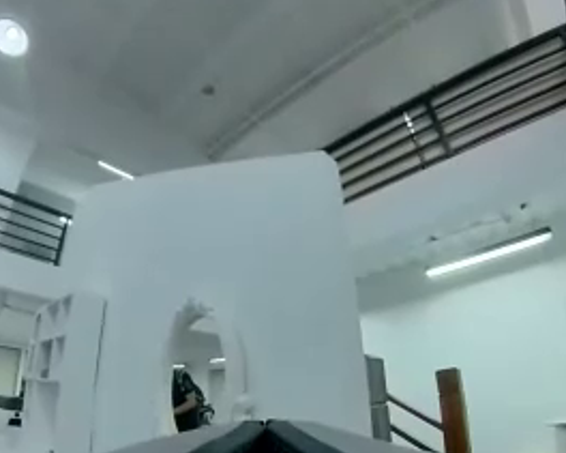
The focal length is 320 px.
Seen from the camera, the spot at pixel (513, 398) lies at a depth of 259 centimetres.
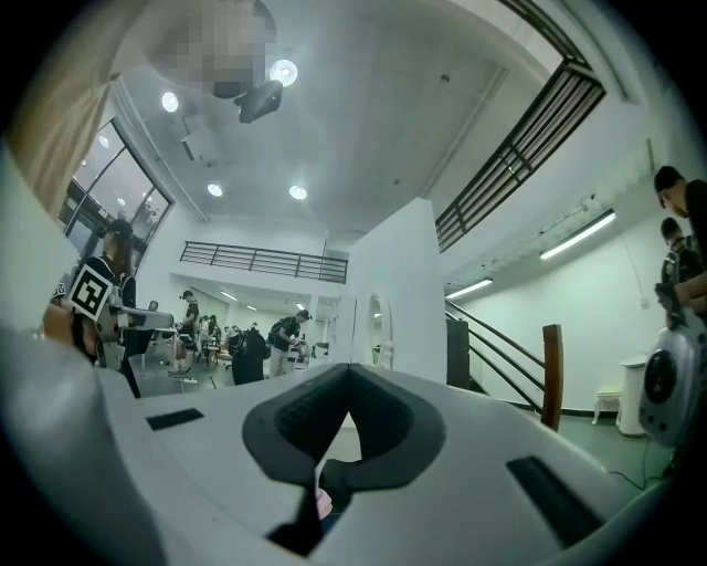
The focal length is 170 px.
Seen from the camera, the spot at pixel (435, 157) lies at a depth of 399 centimetres.
